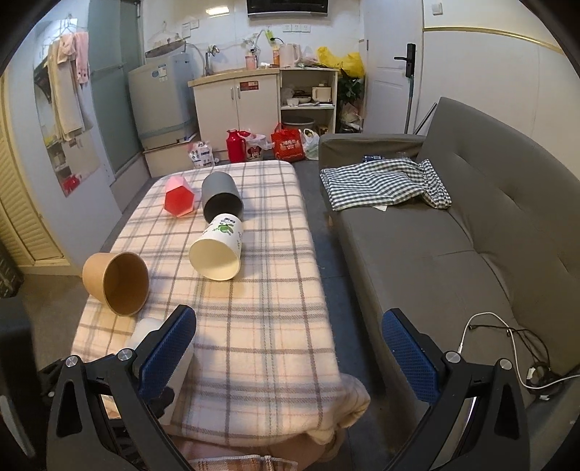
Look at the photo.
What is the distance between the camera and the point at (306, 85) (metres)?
The depth of the point at (306, 85) is 1.663 m.

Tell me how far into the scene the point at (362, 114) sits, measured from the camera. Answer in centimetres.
Measured from the camera, the point at (362, 114) is 185.6 cm away.

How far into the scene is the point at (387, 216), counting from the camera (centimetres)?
The estimated depth of the point at (387, 216) from the camera is 73.4 cm.

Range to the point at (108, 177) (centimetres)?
Looking through the camera, the point at (108, 177) is about 119.9 cm away.

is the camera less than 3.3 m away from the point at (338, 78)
Yes

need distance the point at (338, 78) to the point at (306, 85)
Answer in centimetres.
The straight-line distance between the point at (338, 78) and the point at (306, 85) is 30.2 cm.

